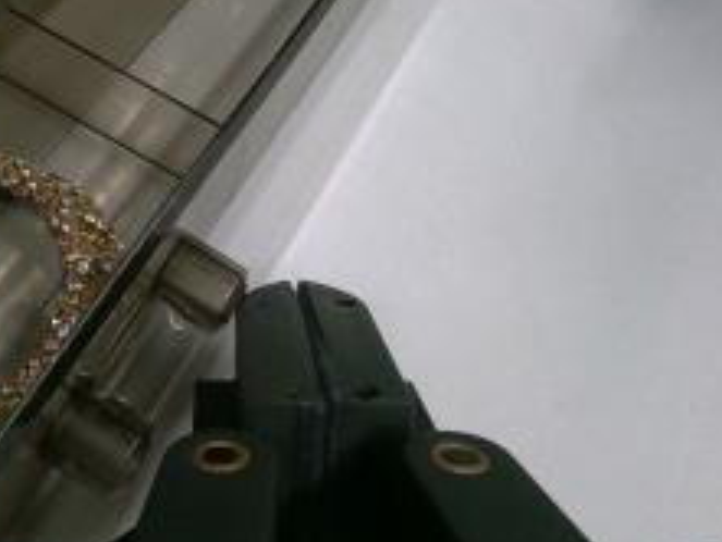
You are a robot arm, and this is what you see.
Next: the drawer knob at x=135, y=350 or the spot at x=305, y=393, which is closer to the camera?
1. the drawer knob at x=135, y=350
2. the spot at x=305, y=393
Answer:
2.
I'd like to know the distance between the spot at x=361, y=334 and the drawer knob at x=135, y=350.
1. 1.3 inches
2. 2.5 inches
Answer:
1.
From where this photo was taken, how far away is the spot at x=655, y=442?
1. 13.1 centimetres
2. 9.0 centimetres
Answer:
1.
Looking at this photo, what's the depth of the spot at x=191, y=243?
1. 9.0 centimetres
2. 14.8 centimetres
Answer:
1.
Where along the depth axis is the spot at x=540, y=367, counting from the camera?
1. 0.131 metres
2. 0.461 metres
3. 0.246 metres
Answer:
1.
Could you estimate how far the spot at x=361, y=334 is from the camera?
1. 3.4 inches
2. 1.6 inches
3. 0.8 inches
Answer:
1.
